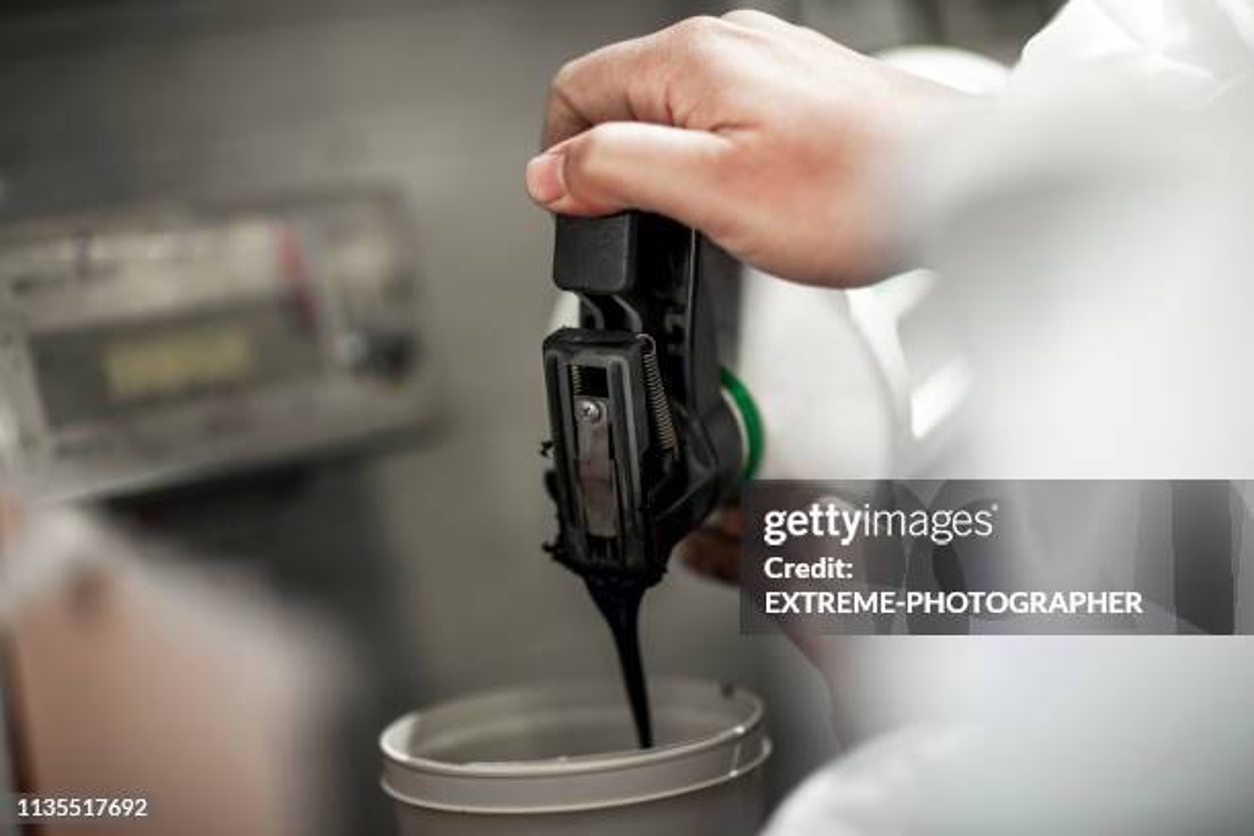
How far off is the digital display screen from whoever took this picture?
about 105.0 cm
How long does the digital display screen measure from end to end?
about 13.0 cm
